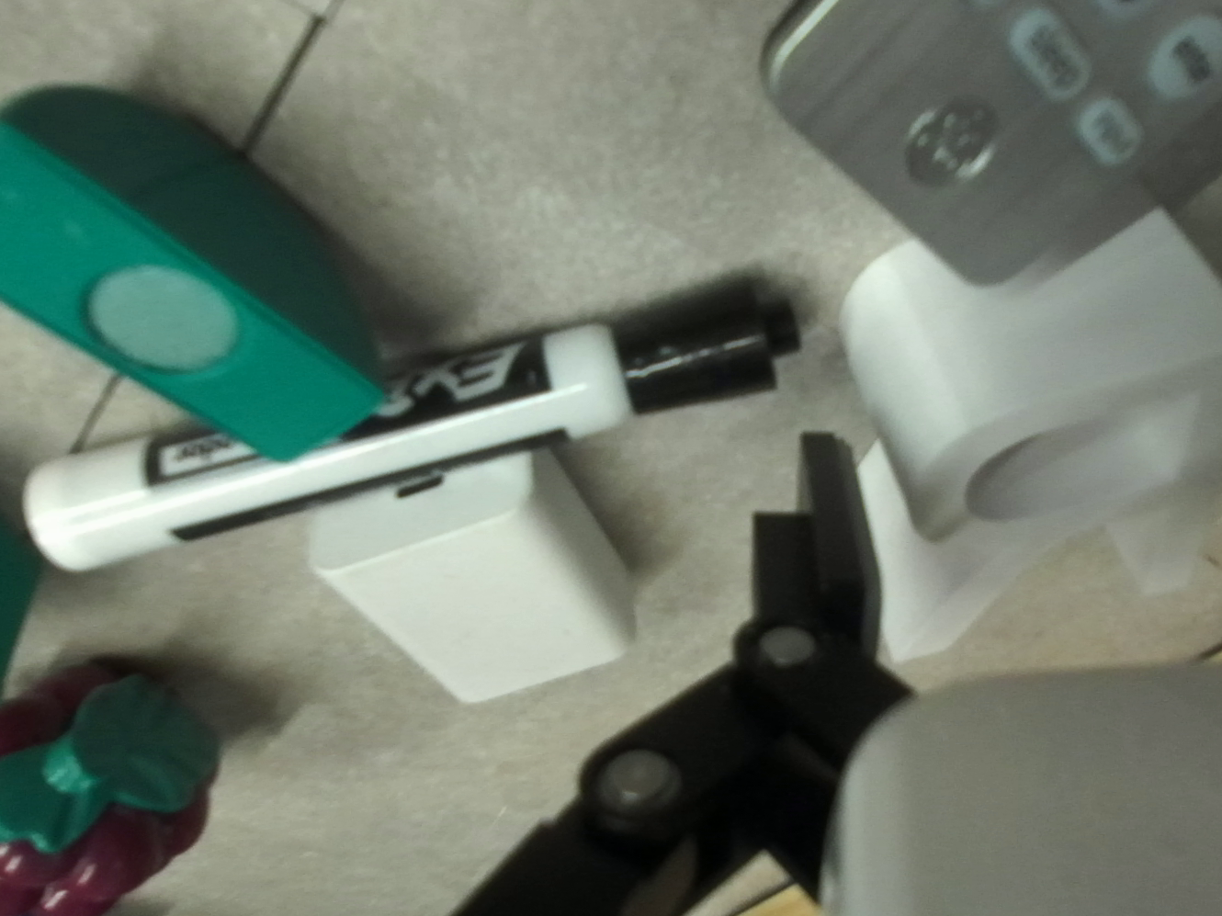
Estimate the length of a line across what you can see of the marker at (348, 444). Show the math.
Physical size: about 12.0 cm
Opposite edges: (29, 528), (796, 328)
Size in pixels = sqrt((796 - 29)^2 + (528 - 328)^2) = 793 px
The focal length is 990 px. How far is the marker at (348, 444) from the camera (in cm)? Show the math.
Distance = focal length * physical size / size in pixels = 990 * 12.0 / 793 = 15.0 cm
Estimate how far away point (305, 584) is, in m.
0.199
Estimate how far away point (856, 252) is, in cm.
16.0
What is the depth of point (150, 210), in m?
0.107
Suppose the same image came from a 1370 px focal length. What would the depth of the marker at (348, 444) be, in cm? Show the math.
Distance = focal length * physical size / size in pixels = 1370 * 12.0 / 793 = 20.7 cm
